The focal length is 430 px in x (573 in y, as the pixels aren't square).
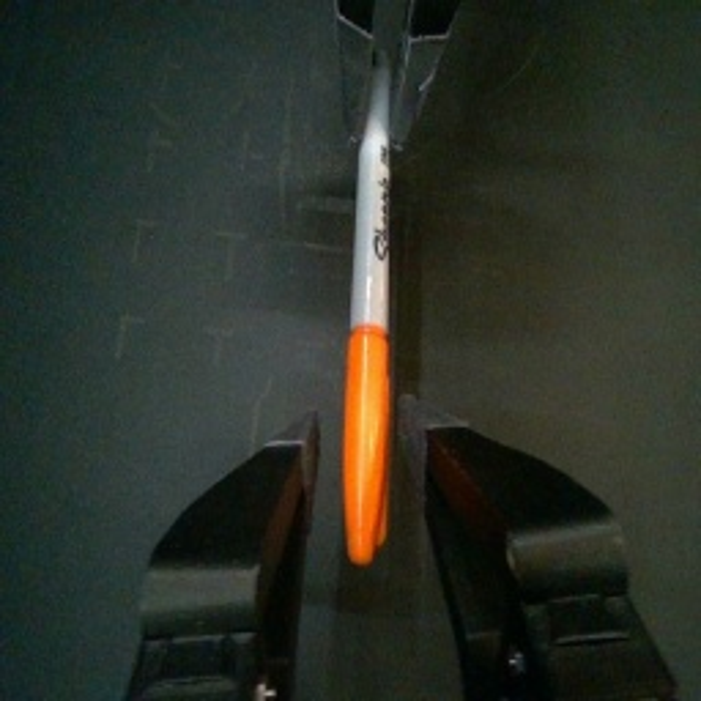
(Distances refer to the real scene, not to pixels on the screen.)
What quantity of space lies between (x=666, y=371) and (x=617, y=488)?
2.35 inches

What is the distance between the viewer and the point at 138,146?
10.41 inches

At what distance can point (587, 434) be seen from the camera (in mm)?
231

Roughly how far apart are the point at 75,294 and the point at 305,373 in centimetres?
14.1

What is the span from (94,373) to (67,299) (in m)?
0.038

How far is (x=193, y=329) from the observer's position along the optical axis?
9.71 inches

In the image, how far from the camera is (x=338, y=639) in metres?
0.213

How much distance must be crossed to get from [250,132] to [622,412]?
24.9cm

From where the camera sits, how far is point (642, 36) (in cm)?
28.0

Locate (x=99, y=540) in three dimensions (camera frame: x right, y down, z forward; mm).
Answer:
(-133, 74, 227)

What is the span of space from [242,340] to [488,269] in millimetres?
144

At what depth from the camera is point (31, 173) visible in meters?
0.260

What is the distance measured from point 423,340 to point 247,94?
16.2cm

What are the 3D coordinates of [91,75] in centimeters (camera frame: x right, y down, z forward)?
(-16.6, -13.5, 27.3)

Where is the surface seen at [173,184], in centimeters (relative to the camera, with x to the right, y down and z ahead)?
(-10.8, -7.8, 26.1)

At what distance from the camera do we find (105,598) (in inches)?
8.68

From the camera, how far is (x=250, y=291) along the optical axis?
0.247 metres

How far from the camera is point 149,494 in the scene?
226mm
